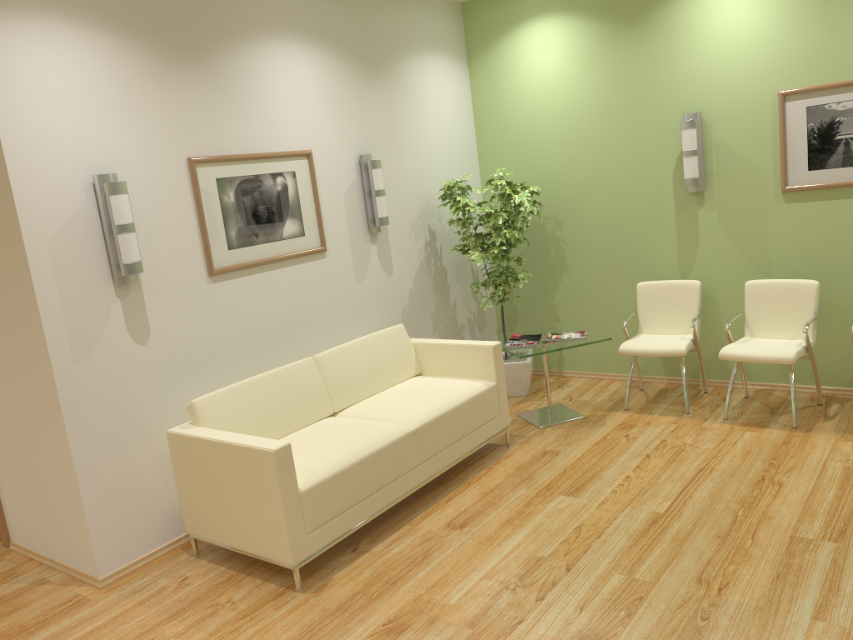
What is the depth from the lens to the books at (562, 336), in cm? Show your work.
Edges: (542, 338), (587, 334)
Physical size across the view ≈ 33.7 cm
Apparent size = sqrt((587 - 542)^2 + (338 - 334)^2) = 45 px
Focal length ≈ 740 px
Depth = focal length * physical size / apparent size = 740 * 33.7 / 45 = 554.2 cm
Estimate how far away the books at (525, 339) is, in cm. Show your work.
Edges: (508, 339), (540, 339)
Physical size across the view ≈ 23.5 cm
Apparent size = 540 - 508 = 32 px
Depth = focal length * physical size / apparent size = 740 * 23.5 / 32 = 543.4 cm
